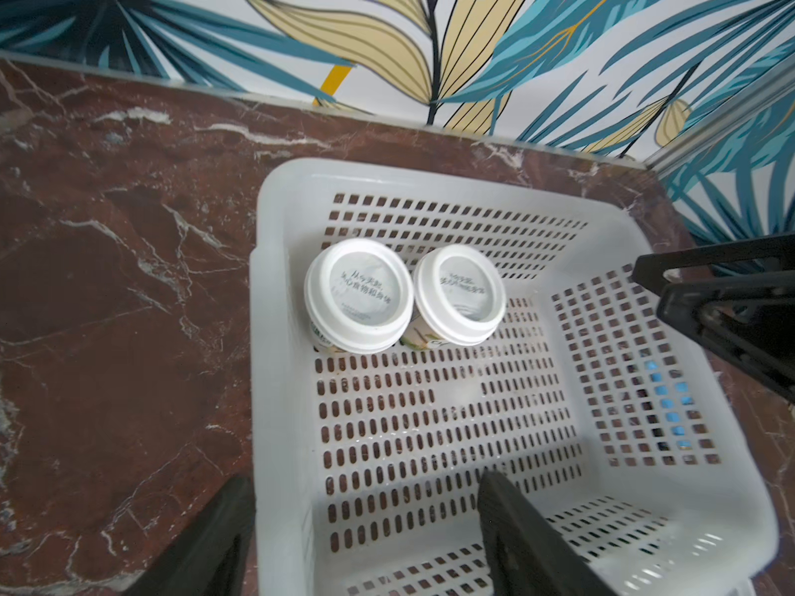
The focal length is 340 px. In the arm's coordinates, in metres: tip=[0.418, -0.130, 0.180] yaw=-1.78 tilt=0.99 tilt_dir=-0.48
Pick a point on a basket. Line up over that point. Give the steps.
Basket: at (276, 413)
Spot straight below the gripper: (277, 481)
Error right in the image: about -0.020 m
Error up in the image: about 0.025 m
Image right, in the arm's axes = (cos(yaw), sin(yaw)) = (cos(-1.78), sin(-1.78)) = (-0.208, -0.978)
Image up, in the arm's axes = (-sin(yaw), cos(yaw)) = (0.978, -0.208)
Move = error right * image right + error up * image up = -0.020 * (-0.208, -0.978) + 0.025 * (0.978, -0.208) = (0.029, 0.014) m
Target = tip + move = (0.418, -0.130) + (0.029, 0.014) = (0.447, -0.116) m
Distance to move = sqrt(0.029^2 + 0.014^2) = 0.032 m
Lined up already (within 0.02 m)? 0.032 >= 0.02, so no
